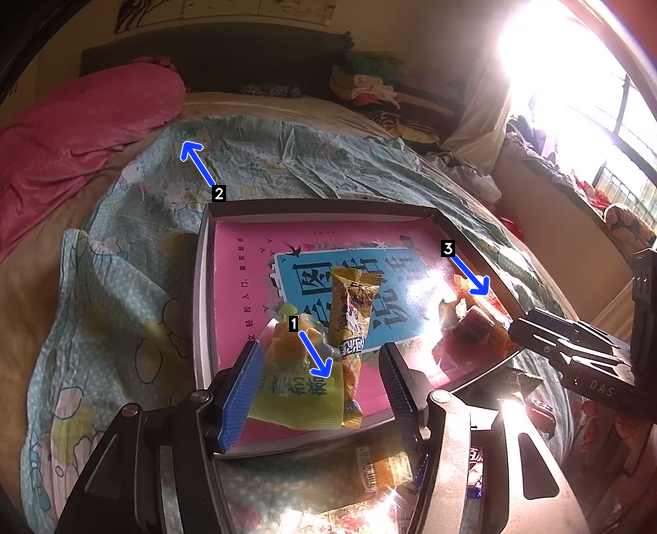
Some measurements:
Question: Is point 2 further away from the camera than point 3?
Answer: Yep

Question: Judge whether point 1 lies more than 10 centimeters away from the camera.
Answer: Yep

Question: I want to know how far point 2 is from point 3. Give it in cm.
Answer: 56.4 centimeters

